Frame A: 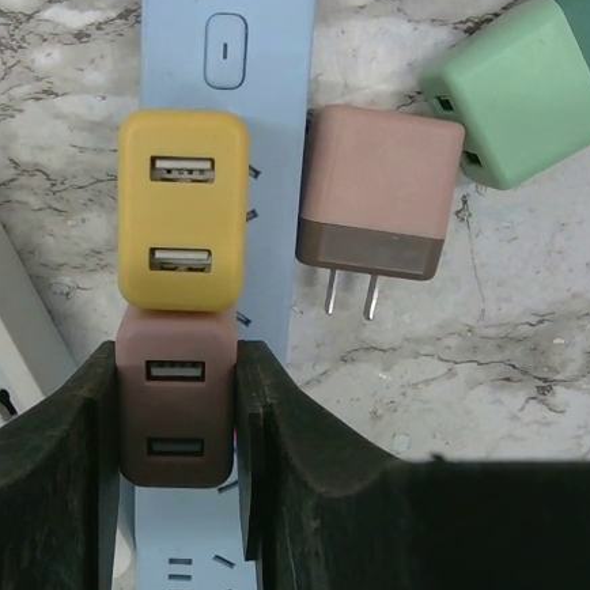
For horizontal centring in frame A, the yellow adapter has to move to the right.
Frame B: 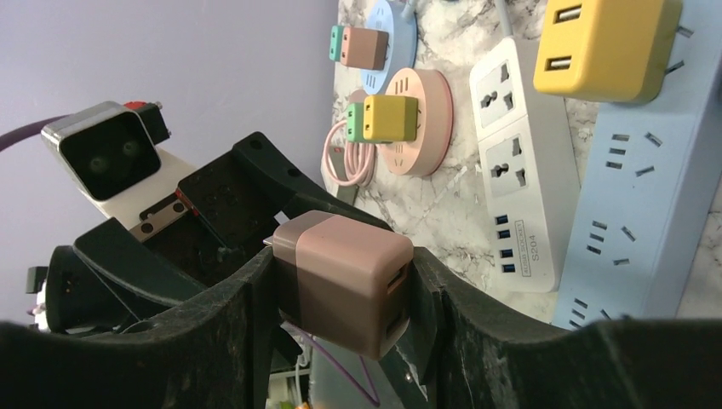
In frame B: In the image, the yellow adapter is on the right.
